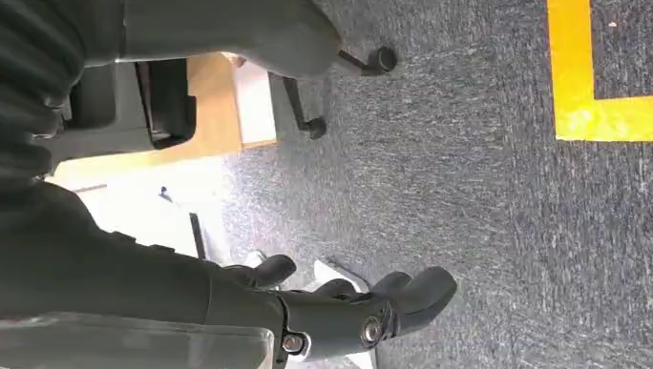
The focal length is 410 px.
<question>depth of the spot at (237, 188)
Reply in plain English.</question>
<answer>The spot at (237, 188) sits about 2.0 metres away.</answer>
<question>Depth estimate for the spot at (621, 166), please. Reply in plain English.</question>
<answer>It's 0.6 metres away.</answer>
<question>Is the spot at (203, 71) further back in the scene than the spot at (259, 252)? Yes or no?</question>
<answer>No</answer>
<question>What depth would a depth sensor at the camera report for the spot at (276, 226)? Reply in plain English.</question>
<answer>Somewhere near 1.7 metres.</answer>
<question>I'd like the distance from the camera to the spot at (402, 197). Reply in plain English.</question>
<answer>I'd say 1.0 metres.</answer>
